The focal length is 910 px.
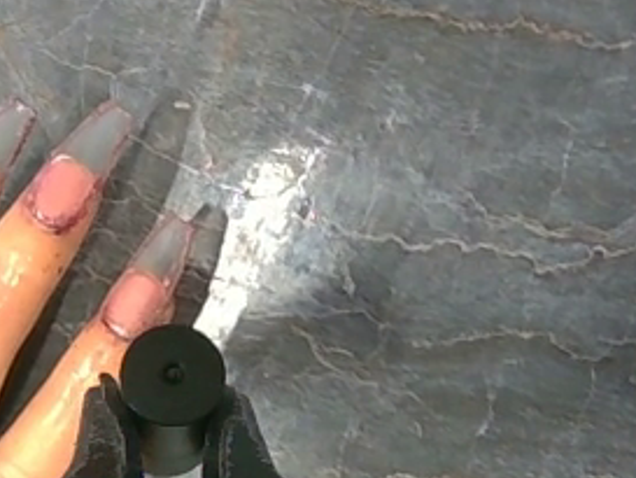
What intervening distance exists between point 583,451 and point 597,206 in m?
0.039

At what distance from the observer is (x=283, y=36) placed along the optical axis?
15.7 cm

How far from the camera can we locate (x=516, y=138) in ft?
0.483

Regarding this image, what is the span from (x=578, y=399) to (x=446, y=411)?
2.1 cm

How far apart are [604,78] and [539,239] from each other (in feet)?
0.084

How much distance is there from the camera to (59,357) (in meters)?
0.177

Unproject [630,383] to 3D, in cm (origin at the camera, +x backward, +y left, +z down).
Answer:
(-14.6, -4.7, 2.2)

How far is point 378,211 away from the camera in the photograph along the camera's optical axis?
0.155 metres

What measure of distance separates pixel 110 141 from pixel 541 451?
0.087 metres

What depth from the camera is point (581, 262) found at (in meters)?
0.146

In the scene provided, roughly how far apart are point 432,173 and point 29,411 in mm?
84

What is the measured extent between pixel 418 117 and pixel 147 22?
5.2 cm

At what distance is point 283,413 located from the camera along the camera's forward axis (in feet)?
0.540

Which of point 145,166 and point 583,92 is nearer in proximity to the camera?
point 583,92

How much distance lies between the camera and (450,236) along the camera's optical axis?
15.2 centimetres

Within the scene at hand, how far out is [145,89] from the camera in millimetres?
166

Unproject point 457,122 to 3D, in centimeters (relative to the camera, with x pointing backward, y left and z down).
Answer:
(-15.0, -2.2, -1.8)

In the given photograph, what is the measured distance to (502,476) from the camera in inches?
6.06

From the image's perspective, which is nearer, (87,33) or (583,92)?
(583,92)

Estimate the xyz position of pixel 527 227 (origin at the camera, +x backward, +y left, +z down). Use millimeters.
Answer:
(-148, -32, -2)

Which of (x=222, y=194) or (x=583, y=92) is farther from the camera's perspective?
(x=222, y=194)
